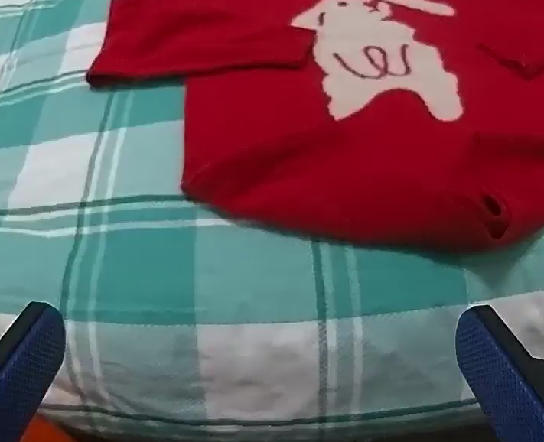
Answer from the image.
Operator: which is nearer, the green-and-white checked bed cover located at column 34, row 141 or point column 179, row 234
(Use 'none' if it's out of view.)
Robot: Point column 179, row 234.
